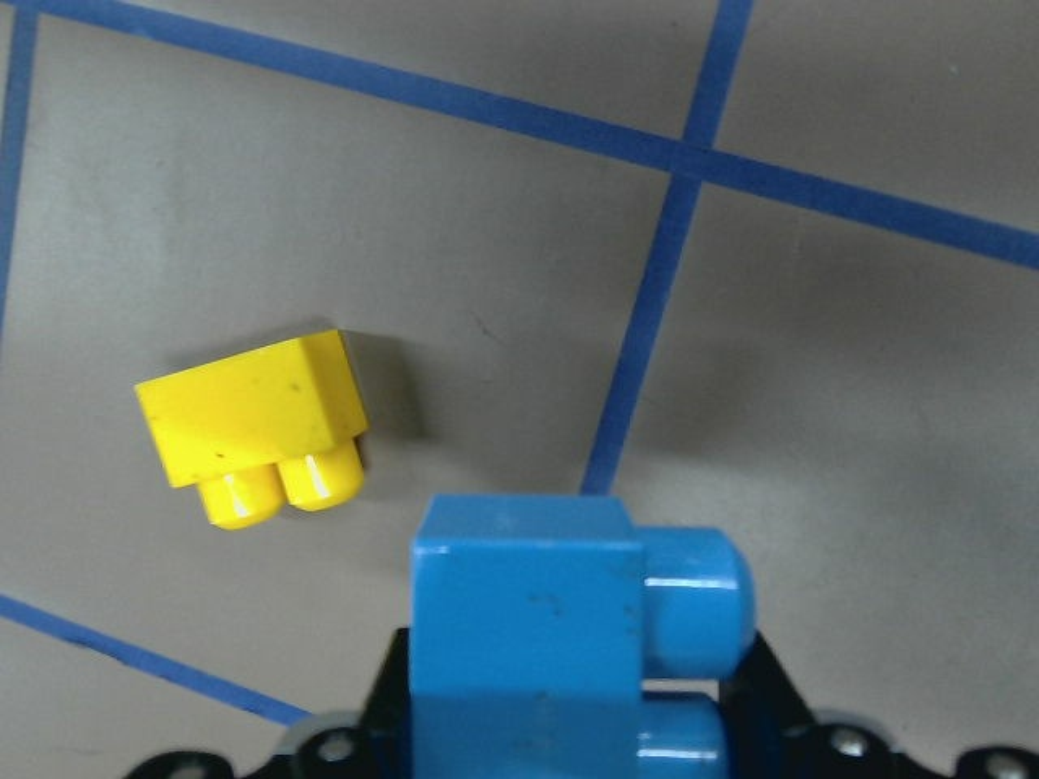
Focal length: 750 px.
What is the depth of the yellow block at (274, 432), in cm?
24.8
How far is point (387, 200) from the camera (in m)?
0.256
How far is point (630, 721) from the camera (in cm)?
12.2
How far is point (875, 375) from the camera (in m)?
0.238
